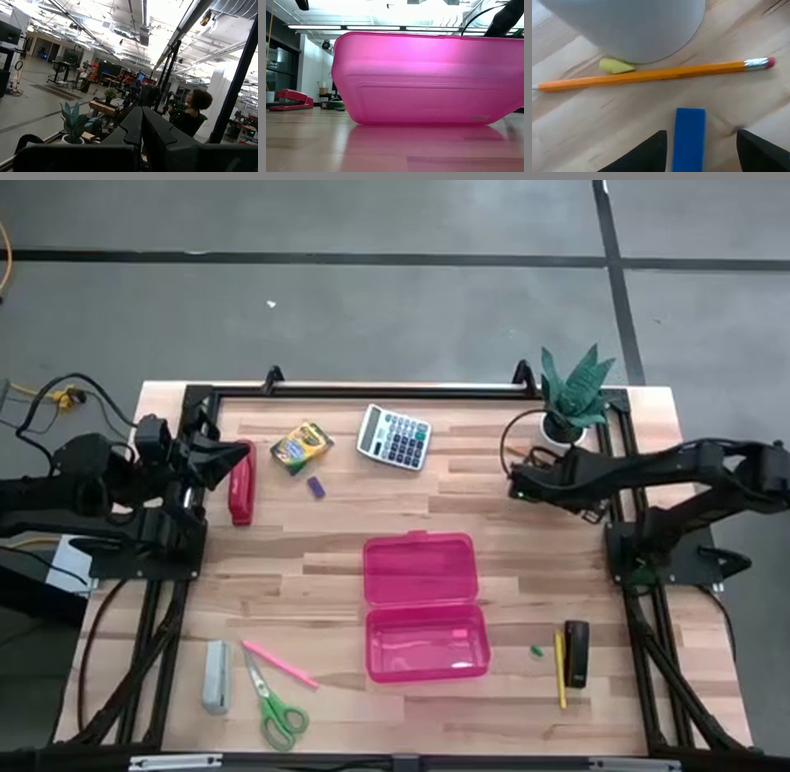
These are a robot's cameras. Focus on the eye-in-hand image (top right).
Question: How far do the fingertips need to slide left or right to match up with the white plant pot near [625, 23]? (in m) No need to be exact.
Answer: left 0.04 meters

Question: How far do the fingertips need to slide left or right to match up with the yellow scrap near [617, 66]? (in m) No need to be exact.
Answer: left 0.06 meters

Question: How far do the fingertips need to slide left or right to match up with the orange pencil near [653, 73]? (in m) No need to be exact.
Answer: left 0.03 meters

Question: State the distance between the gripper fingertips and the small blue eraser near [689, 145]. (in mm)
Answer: 17 millimeters

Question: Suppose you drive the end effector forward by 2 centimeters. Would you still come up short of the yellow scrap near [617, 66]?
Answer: yes

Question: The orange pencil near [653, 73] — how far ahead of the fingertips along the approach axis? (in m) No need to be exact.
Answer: 0.04 meters

